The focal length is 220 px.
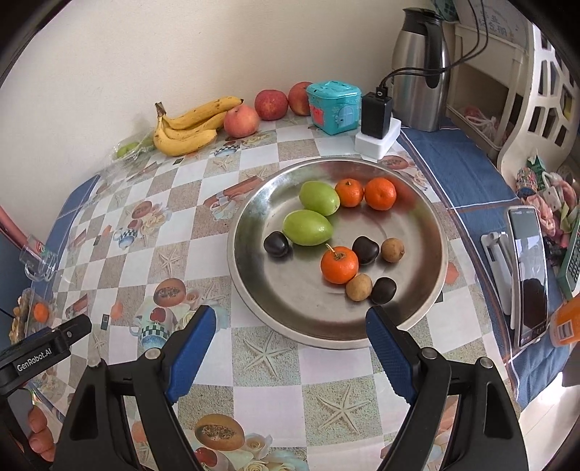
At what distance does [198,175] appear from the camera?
353 mm

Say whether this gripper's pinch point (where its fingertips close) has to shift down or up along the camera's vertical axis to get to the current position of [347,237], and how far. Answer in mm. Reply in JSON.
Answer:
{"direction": "up", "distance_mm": 49}

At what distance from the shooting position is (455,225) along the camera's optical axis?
0.230 m

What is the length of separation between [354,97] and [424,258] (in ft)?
0.930

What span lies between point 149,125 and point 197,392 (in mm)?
632

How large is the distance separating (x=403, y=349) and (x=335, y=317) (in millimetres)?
133

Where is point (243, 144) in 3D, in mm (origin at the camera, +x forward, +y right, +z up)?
(385, -87, 200)

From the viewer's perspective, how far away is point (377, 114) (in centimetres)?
25.9

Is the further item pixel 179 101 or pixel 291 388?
pixel 179 101

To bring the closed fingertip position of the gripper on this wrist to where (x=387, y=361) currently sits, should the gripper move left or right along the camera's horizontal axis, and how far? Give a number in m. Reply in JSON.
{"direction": "right", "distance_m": 0.042}

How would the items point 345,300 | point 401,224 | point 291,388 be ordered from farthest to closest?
1. point 401,224
2. point 345,300
3. point 291,388

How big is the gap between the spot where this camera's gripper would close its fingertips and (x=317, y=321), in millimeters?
82

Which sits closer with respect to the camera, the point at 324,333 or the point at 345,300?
the point at 324,333

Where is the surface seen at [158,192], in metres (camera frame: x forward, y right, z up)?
(0.356, -0.244, 0.106)

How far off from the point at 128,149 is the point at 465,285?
772mm

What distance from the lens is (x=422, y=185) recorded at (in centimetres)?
27.1

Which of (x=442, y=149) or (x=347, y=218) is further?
(x=442, y=149)

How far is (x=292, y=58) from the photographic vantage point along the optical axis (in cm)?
37.0

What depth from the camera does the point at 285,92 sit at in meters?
0.442

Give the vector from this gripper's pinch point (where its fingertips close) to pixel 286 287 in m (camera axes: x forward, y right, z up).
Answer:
(0.098, -0.004, -0.003)

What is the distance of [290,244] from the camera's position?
253mm

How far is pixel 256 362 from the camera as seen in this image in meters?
0.191

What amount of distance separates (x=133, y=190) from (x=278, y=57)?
1.440 ft

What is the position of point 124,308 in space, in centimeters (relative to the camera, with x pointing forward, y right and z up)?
(24.2, -23.0, -8.3)

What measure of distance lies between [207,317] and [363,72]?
0.592m

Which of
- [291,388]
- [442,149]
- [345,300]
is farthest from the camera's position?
[442,149]

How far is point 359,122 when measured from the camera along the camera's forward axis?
0.362 meters
